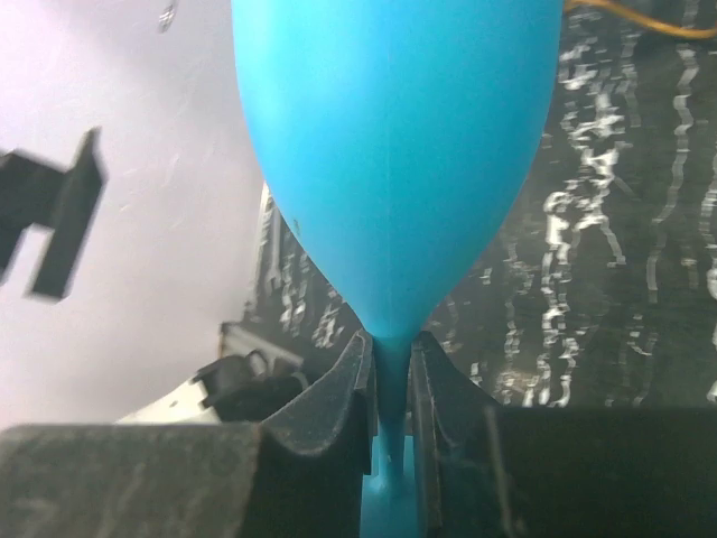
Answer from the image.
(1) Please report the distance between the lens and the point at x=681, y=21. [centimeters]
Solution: Around 34.9cm.
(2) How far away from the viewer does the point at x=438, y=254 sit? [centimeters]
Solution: Close to 10.7cm.
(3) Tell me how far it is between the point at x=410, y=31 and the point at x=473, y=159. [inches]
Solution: 1.0in
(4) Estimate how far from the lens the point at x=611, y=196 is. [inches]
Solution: I'd estimate 15.0in.
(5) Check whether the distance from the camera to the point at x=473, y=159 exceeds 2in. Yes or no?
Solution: yes
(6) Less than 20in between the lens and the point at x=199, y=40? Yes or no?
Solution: no
